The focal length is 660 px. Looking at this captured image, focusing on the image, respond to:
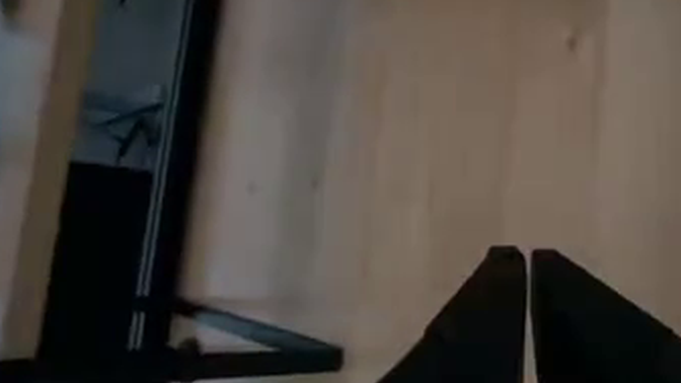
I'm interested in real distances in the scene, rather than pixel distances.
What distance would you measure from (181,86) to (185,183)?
0.232 feet

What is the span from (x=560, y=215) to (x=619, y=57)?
0.06 m

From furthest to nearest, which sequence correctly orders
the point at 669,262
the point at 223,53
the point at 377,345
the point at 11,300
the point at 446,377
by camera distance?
1. the point at 223,53
2. the point at 377,345
3. the point at 11,300
4. the point at 669,262
5. the point at 446,377

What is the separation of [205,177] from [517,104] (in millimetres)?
276

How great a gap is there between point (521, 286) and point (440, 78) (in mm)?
230

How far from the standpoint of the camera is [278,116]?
419 millimetres

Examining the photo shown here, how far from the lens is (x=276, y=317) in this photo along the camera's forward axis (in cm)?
38.7

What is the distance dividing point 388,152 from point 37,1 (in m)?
0.16

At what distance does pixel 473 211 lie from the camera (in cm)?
27.6

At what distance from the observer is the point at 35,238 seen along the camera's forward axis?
0.27 m

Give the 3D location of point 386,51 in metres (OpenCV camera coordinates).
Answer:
(0.024, -0.073, 0.341)

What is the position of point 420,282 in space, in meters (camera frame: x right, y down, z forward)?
(0.037, 0.041, 0.295)

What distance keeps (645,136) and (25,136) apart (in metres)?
0.23

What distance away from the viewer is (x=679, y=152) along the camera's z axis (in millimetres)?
202

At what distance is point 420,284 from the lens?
295 millimetres

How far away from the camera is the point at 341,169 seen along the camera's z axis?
357 mm

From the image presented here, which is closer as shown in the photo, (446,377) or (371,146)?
(446,377)

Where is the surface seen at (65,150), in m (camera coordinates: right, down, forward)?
(-0.103, -0.016, 0.273)

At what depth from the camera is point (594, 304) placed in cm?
7.8

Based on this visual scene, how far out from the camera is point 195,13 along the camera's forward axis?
506mm

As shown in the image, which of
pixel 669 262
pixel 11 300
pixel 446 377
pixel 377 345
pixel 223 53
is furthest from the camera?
pixel 223 53

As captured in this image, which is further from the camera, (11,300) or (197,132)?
(197,132)

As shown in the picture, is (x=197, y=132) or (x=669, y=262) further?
(x=197, y=132)
